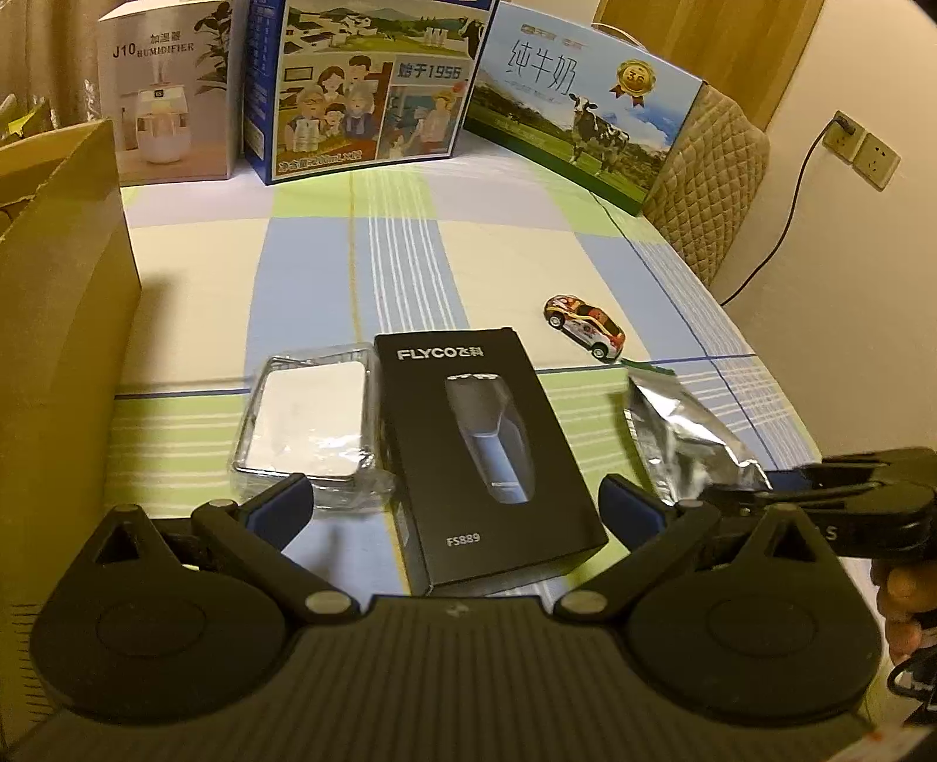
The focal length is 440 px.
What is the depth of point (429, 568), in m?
0.15
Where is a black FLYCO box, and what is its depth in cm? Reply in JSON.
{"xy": [496, 509], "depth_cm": 16.7}
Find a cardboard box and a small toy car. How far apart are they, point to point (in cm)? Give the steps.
Cardboard box: at (356, 83), depth: about 32.7 cm
Small toy car: at (584, 321), depth: about 30.4 cm
Difference across the image: about 28.9 cm
Depth difference = 32.7 - 30.4 = 2.3 cm
Straight-line distance = sqrt(difference across the image^2 + depth difference^2) = sqrt(28.9^2 + 2.3^2) = 29.0 cm
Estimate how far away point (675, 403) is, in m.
0.24
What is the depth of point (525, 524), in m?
0.17
